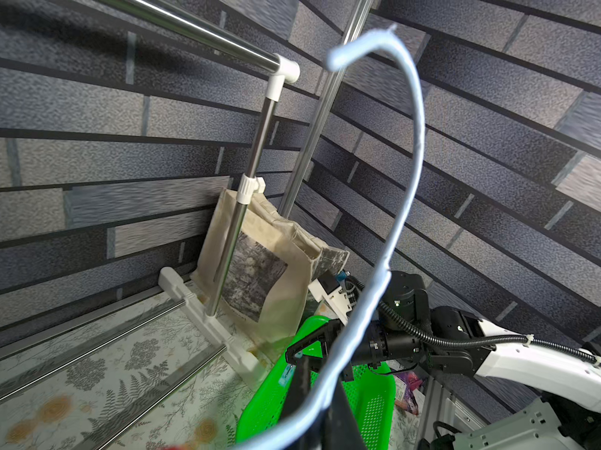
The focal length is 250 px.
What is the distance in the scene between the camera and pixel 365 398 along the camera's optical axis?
650mm

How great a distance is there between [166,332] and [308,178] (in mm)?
619

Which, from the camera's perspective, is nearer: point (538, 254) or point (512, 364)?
point (512, 364)

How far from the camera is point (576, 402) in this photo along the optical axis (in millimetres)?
350

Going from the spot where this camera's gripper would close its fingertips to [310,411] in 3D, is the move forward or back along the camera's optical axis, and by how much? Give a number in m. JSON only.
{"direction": "back", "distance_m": 0.028}

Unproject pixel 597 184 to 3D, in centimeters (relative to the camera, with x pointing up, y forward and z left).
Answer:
(8.1, 50.7, -63.2)

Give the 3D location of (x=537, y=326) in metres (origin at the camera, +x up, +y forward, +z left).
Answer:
(-0.241, 0.618, -0.605)

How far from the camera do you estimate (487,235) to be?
64.0 cm

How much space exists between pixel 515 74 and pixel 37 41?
85.2cm

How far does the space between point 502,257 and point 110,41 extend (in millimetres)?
904

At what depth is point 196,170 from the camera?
62.9 centimetres

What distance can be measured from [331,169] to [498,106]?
1.554ft

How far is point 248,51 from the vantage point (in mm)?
318

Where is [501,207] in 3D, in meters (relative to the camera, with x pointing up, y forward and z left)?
(0.040, 0.611, -0.504)

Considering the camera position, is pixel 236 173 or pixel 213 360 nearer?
pixel 213 360

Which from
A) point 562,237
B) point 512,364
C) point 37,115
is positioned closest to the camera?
point 512,364

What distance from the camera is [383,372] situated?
2.105 ft

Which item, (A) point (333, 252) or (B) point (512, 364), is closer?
(B) point (512, 364)

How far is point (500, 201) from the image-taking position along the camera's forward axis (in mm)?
610

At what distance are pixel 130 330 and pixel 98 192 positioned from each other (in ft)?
0.959

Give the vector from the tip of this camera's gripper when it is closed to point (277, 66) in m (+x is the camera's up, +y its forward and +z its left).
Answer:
(0.265, 0.271, 0.037)

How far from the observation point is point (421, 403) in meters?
0.713

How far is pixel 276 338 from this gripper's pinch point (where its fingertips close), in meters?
0.588

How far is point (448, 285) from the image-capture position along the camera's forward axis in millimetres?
721

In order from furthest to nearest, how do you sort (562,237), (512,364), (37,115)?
(562,237)
(37,115)
(512,364)

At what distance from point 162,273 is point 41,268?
0.241 m

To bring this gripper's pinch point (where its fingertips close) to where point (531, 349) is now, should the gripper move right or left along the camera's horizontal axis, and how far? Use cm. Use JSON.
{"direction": "right", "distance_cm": 31.3}
